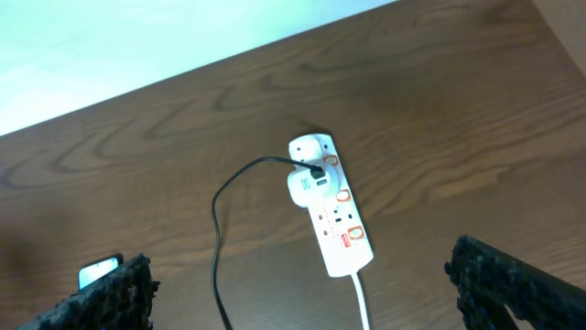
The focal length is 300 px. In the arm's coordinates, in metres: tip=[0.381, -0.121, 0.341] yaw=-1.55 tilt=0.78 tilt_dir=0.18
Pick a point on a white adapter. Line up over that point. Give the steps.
White adapter: pixel (320, 191)
Going straight down, the gripper lands at: (328, 271)
Error right in the image ≈ -0.005 m
Error up in the image ≈ 0.102 m
Image right, in the arm's axes = (cos(yaw), sin(yaw)) = (cos(-1.55), sin(-1.55)) = (0.021, -1.000)
Image up, in the arm's axes = (-sin(yaw), cos(yaw)) = (1.000, 0.021)
Move = error right · image right + error up · image up = -0.005 · (0.021, -1.000) + 0.102 · (1.000, 0.021) = (0.102, 0.007) m
Goal = tip + move = (0.381, -0.121) + (0.102, 0.007) = (0.483, -0.114) m
Length of the move = √(0.102² + 0.007²) = 0.102 m
Lined up before moving (within 0.02 m)? 0.102 ≥ 0.02, so no
